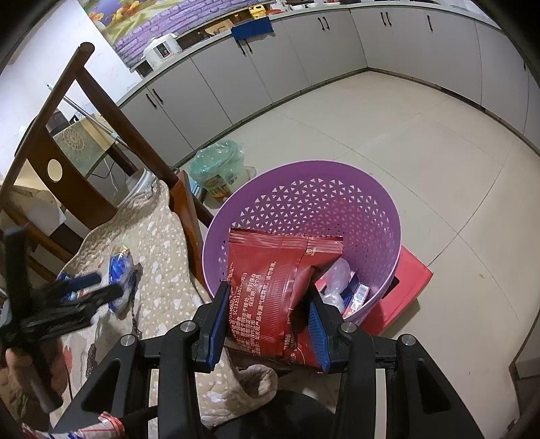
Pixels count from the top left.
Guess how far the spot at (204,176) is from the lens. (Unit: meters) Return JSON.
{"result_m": 0.838}
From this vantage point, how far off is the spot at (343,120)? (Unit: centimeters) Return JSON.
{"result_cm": 102.8}
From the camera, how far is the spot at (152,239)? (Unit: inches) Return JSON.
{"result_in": 11.0}
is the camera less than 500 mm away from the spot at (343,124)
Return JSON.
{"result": false}
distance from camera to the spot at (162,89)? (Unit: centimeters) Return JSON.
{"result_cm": 104.8}
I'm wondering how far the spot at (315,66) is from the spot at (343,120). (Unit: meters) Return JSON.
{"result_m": 0.807}
